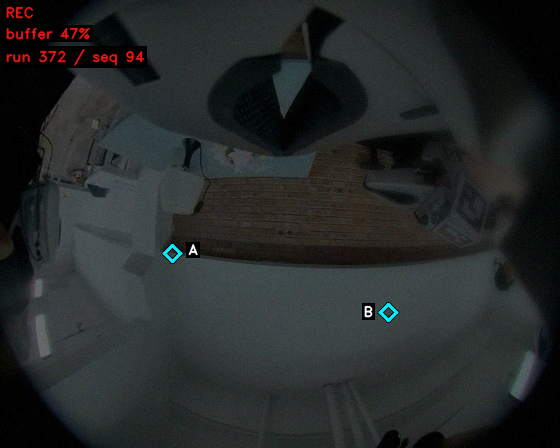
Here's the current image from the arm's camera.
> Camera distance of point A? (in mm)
896 mm
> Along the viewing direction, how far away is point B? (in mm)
770 mm
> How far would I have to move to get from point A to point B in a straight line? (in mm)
1819 mm
